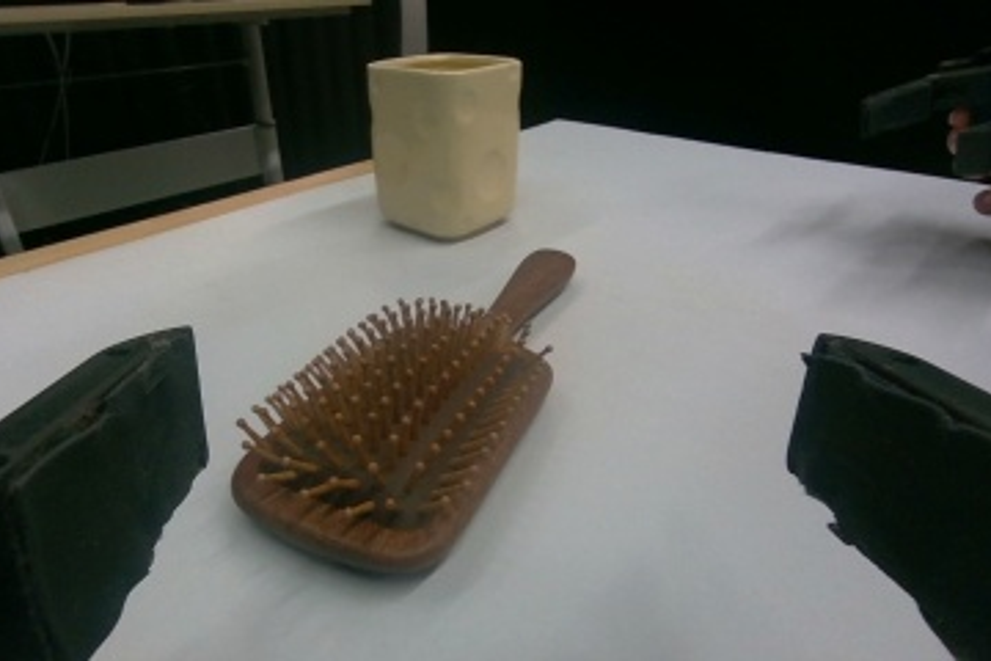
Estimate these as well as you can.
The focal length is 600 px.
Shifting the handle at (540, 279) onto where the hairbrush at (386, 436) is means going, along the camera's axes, 72 mm to the left, 62 mm down and 132 mm back.
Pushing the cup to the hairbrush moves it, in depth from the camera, closer
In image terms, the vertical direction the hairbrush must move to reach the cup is up.
